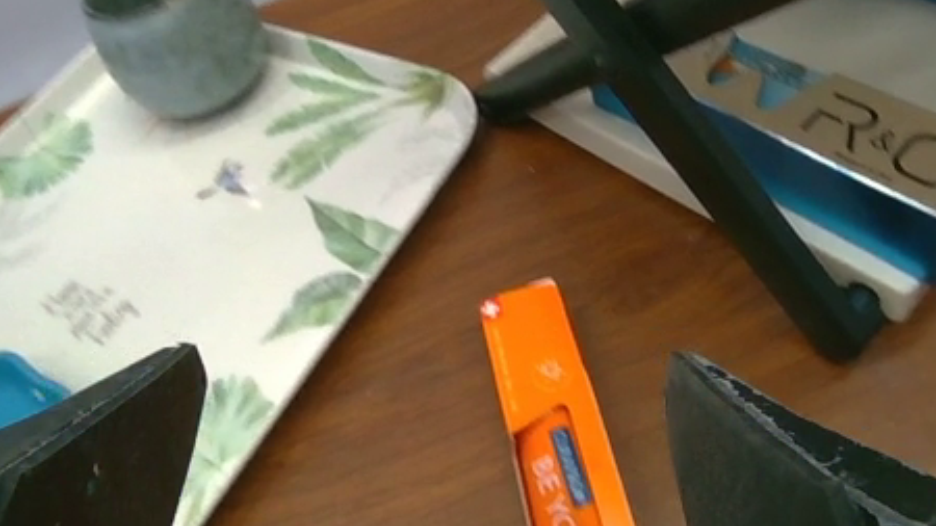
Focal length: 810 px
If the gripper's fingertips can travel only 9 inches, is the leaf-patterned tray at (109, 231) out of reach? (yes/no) yes
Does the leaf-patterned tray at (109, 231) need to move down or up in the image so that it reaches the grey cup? up
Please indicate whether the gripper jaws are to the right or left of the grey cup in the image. right
